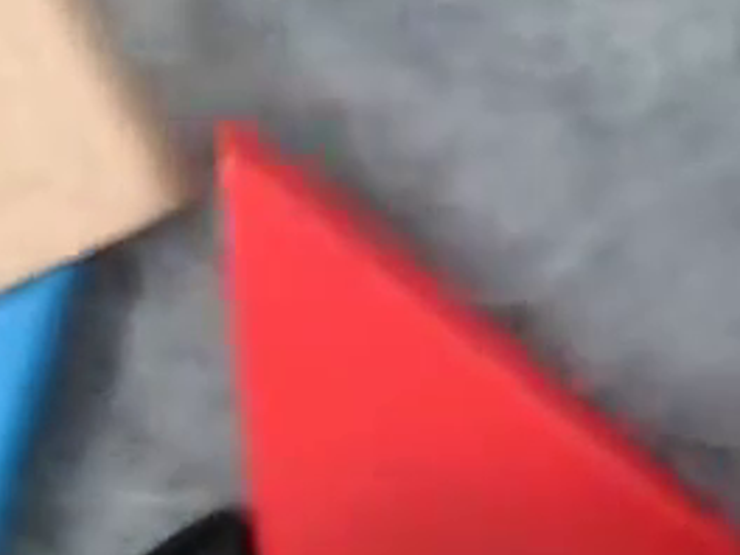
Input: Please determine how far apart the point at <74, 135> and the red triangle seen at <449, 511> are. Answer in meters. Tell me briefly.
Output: About 0.045 m.
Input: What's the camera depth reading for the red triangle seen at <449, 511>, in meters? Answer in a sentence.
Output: It's about 0.111 m away.
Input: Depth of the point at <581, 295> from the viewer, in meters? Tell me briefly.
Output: Close to 0.106 m.
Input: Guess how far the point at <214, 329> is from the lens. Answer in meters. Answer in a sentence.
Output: That's 0.113 m.
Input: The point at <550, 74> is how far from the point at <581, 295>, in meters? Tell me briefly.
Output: Close to 0.019 m.
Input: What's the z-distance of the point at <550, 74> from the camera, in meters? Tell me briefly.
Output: Roughly 0.099 m.
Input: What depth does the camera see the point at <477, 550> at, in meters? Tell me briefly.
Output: About 0.113 m from the camera.
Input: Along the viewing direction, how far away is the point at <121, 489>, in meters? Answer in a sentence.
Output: It's about 0.119 m away.
